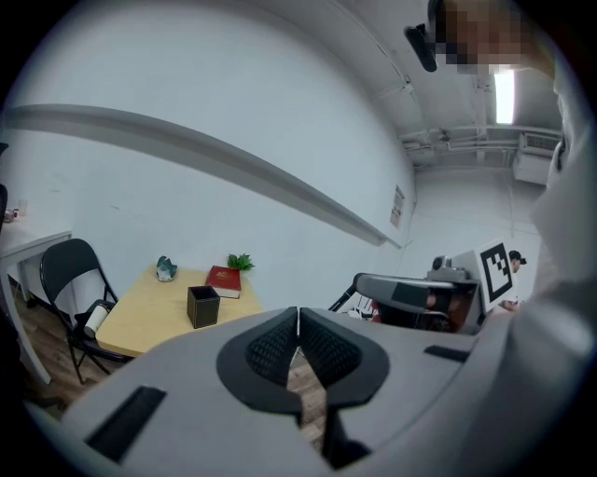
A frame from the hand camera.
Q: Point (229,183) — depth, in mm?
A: In camera coordinates, point (229,183) has a depth of 797 mm.
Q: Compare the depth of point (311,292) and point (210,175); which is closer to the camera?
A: Depth-wise, of point (311,292) and point (210,175), the nearer is point (210,175).
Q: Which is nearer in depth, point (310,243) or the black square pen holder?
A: Of point (310,243) and the black square pen holder, the camera is closer to the black square pen holder.
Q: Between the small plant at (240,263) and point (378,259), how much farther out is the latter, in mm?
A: The range offset of point (378,259) beyond the small plant at (240,263) is 1114 mm.
